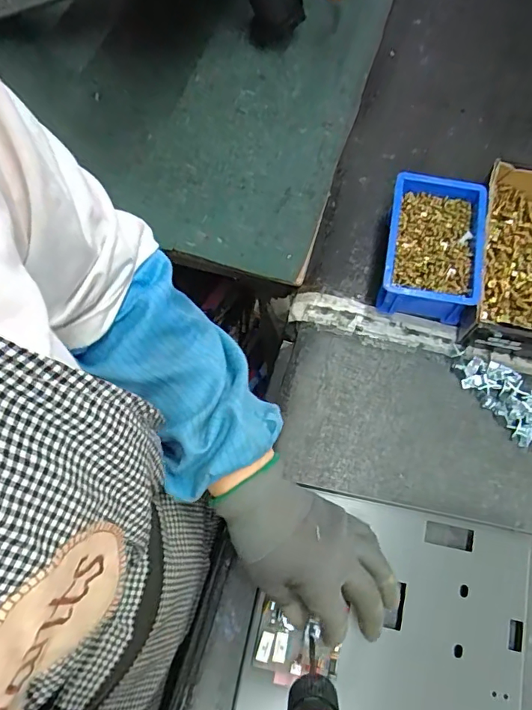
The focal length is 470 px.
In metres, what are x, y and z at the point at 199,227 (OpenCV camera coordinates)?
(-0.073, -0.139, 0.553)

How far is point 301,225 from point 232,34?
0.272 m

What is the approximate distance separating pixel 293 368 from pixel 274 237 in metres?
0.158

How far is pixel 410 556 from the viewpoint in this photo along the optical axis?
1.332ft

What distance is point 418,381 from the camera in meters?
0.484

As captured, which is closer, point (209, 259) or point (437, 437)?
point (437, 437)

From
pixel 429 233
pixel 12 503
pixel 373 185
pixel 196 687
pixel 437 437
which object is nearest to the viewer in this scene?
pixel 12 503

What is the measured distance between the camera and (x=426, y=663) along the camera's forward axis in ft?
1.221

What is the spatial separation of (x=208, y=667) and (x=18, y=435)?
1.058 ft

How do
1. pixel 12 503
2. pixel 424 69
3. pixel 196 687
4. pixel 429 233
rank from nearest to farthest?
pixel 12 503 → pixel 196 687 → pixel 429 233 → pixel 424 69

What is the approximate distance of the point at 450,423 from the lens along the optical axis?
46.2cm

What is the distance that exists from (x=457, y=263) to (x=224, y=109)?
0.351 meters

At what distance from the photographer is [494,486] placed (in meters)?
0.442

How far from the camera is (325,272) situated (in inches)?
20.84

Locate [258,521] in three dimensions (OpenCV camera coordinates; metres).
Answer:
(-0.005, 0.122, 0.331)

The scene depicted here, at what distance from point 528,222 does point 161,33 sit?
1.727ft

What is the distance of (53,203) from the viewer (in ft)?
0.793

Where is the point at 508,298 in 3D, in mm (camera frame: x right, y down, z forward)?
(266, -60, 505)

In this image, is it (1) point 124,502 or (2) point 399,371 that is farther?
(2) point 399,371

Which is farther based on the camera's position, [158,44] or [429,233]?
[158,44]

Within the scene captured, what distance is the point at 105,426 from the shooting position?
20.1cm

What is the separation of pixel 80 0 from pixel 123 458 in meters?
0.687

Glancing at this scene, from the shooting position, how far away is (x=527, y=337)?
1.503 feet
